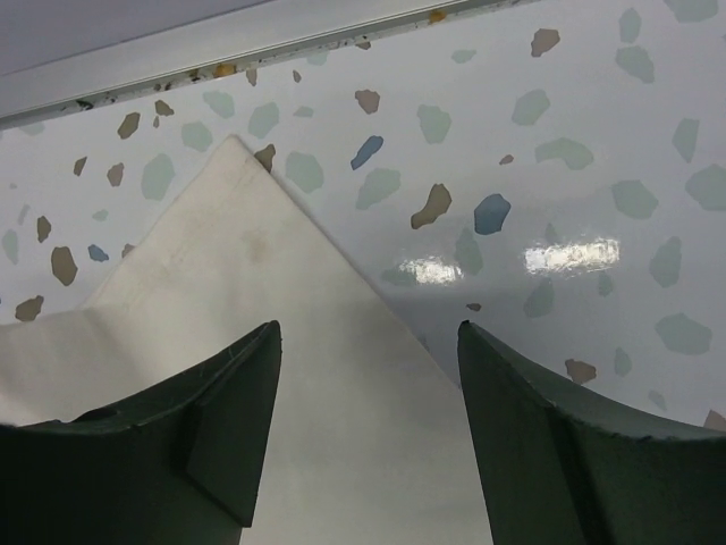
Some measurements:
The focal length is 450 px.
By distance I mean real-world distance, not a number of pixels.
the point at x=700, y=323 distance from the point at x=81, y=120: 267 millimetres.
the point at x=165, y=91 vs the point at x=465, y=82 closest: The point at x=465, y=82.
closer to camera (the point at x=463, y=208 vs the point at x=565, y=390): The point at x=565, y=390.
the point at x=165, y=91–the point at x=465, y=82 distance: 128 millimetres.
depth to the point at x=81, y=120: 203 millimetres.
